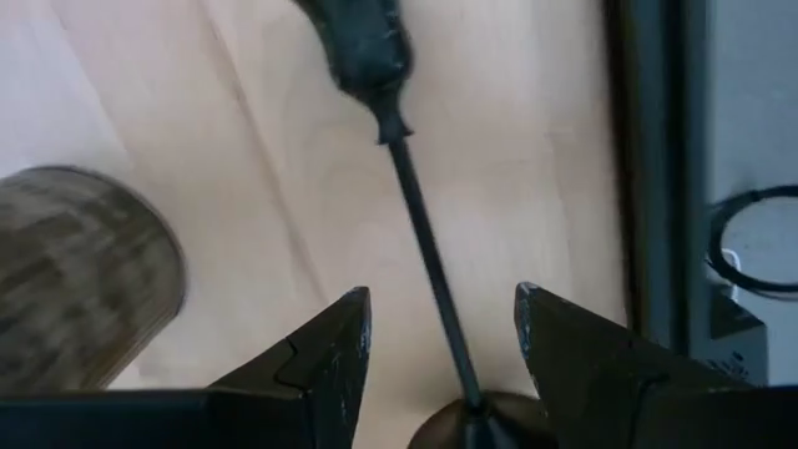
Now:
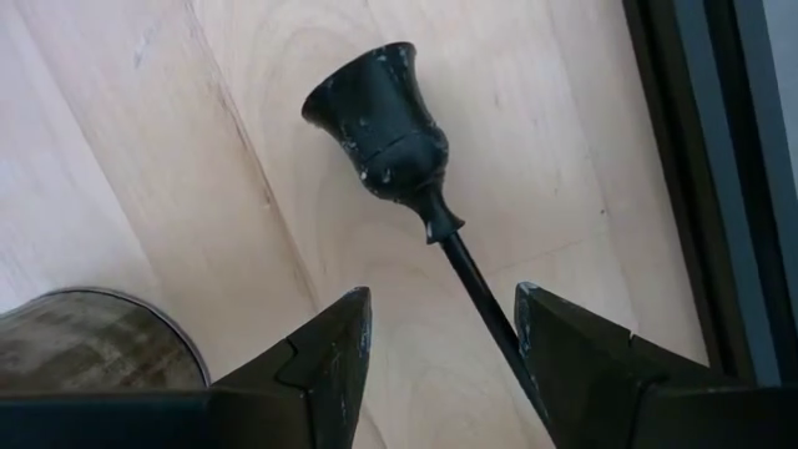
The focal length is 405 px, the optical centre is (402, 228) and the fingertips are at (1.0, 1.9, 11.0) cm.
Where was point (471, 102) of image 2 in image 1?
[436, 14]
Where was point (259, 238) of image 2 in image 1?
[229, 135]
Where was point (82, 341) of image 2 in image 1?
[65, 210]
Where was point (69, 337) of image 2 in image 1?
[52, 206]
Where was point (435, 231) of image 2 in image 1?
[384, 134]
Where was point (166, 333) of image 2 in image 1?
[144, 213]
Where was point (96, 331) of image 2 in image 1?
[78, 203]
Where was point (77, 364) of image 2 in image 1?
[61, 230]
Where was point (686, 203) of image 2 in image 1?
[619, 137]
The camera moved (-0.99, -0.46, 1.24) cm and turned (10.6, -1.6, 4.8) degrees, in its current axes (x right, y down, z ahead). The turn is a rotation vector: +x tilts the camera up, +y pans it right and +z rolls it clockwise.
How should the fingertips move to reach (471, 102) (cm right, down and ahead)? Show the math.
In image 1: (436, 14)
Lens distortion: small
Corrected for the turn = (436, 14) rotated by (-10.6, 1.6, -4.8) degrees = (431, 100)
Shift in x = 431 − 471 = -40 px
Pixels from centre = 431 − 402 = 29 px
Depth = (focal length × move right − pixels from centre × move ahead) ÷ shift = (405 × (-0.99) − 29 × 1.24) ÷ (-40) = (-400.95 − 35.96) ÷ (-40) = -436.91 ÷ (-40) = 10.9 cm
Right of the camera = (x − centre x) × depth ÷ focal length = (471 − 402) × 10.9 ÷ 405 = 1.9 cm
Down from the camera = (y − centre y) × depth ÷ focal length = (102 − 228) × 10.9 ÷ 405 = -3.4 cm
From the fingertips = (right, down, depth) − fingertips = (1.9, -3.4, 10.9) − (1.0, 1.9, 11.0) = (0.9, -5.3, -0.1) cm
Would the fingertips close on that exact spot? no
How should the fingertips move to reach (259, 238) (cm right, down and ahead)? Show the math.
In image 1: (229, 135)
Lens distortion: small
Corrected for the turn = (229, 135) rotated by (-10.6, 1.6, -4.8) degrees = (242, 226)
Shift in x = 242 − 259 = -17 px
Pixels from centre = 242 − 402 = -160 px
Depth = (focal length × move right − pixels from centre × move ahead) ÷ shift = (405 × (-0.99) − (-160) × 1.24) ÷ (-17) = (-400.95 − (-198.4)) ÷ (-17) = -202.55 ÷ (-17) = 11.9 cm
Right of the camera = (x − centre x) × depth ÷ focal length = (259 − 402) × 11.9 ÷ 405 = -4.2 cm
Down from the camera = (y − centre y) × depth ÷ focal length = (238 − 228) × 11.9 ÷ 405 = 0.3 cm
From the fingertips = (right, down, depth) − fingertips = (-4.2, 0.3, 11.9) − (1.0, 1.9, 11.0) = (-5.2, -1.6, 0.9) cm
Would the fingertips close on that exact spot? no
